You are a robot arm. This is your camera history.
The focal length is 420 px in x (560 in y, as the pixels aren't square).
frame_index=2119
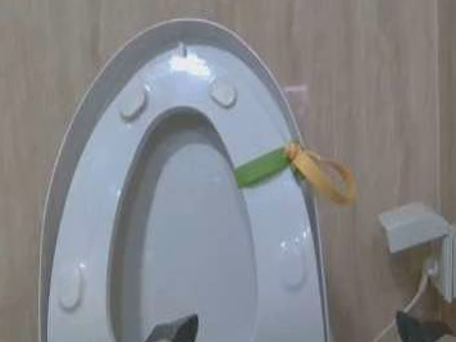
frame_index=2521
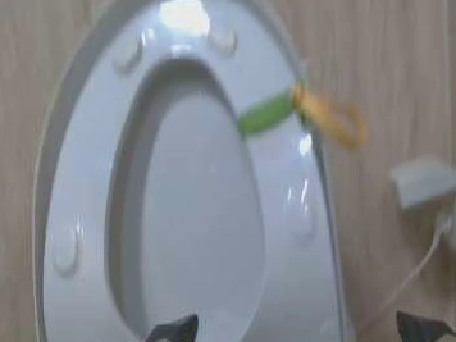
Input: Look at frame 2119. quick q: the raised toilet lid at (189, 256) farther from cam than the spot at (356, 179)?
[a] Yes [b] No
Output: [b] No
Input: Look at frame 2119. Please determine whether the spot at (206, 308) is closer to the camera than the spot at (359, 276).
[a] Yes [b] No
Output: [a] Yes
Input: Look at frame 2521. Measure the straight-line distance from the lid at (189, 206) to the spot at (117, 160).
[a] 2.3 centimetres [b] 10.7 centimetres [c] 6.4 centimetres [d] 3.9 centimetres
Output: [b] 10.7 centimetres
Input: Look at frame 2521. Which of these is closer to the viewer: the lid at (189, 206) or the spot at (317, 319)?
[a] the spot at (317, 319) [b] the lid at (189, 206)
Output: [a] the spot at (317, 319)
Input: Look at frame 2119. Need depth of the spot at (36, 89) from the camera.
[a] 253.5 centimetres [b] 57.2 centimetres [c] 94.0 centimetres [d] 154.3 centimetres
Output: [c] 94.0 centimetres
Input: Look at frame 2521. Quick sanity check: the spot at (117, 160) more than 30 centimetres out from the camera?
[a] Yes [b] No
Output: [a] Yes
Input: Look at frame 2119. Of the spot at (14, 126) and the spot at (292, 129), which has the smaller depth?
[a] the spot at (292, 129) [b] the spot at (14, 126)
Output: [a] the spot at (292, 129)
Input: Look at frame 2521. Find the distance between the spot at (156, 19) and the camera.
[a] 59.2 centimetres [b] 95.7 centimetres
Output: [a] 59.2 centimetres
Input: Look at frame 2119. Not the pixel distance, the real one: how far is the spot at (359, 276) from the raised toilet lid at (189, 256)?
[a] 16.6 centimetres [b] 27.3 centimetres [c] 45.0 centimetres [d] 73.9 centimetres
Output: [c] 45.0 centimetres
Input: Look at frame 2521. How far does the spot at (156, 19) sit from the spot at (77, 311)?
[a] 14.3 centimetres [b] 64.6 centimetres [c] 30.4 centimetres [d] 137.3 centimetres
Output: [c] 30.4 centimetres
